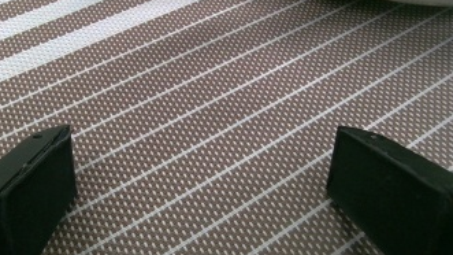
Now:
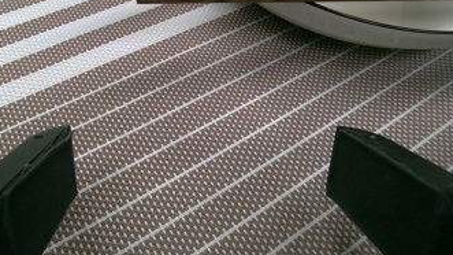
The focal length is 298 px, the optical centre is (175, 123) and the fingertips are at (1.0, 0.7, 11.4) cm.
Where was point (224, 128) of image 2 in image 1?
[234, 102]
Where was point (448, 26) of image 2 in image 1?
out of view
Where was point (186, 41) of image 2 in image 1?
[211, 6]
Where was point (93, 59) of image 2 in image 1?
[106, 28]
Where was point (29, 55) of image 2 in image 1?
[40, 25]
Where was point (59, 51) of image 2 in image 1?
[71, 21]
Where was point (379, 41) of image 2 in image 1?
out of view
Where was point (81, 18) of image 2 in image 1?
out of view
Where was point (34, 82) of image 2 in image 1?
[45, 52]
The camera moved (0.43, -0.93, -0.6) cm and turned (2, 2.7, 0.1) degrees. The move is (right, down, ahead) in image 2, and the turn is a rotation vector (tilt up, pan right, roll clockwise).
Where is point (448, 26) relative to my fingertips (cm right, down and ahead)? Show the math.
In image 1: out of view, so can't triangulate
Depth by eye ~ 14.0 cm
Right of the camera = (x - centre x) * depth / focal length = (448 - 175) * 14.0 / 298 = 12.8 cm
Down from the camera = (y - centre y) * depth / focal length = (26 - 123) * 14.0 / 298 = -4.6 cm
Offset = (right, down, depth) - fingertips = (12.8, -4.6, 14.0) - (1.0, 0.7, 11.4) = (11.8, -5.3, 2.6) cm
Between the fingers? no
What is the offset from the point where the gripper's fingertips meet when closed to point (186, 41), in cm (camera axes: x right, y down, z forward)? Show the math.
In image 1: (211, 6)
Lens distortion: small
Without the rotation = (211, 6) rotated by (-2, -2.7, -0.1) degrees = (196, 18)
Parallax in y = 18 - 41 = -23 px
Pixels from centre = 18 - 123 = -105 px
Depth = (focal length * move down - pixels from centre * move ahead) / parallax = (298 * (-0.93) - (-105) * (-0.6)) / (-23) = (-277.14 - 63) / (-23) = -340.14 / (-23) = 14.8 cm
Right of the camera = (x - centre x) * depth / focal length = (186 - 175) * 14.8 / 298 = 0.5 cm
Down from the camera = (y - centre y) * depth / focal length = (41 - 123) * 14.8 / 298 = -4.1 cm
Offset = (right, down, depth) - fingertips = (0.5, -4.1, 14.8) - (1.0, 0.7, 11.4) = (-0.5, -4.8, 3.4) cm
Between the fingers? no
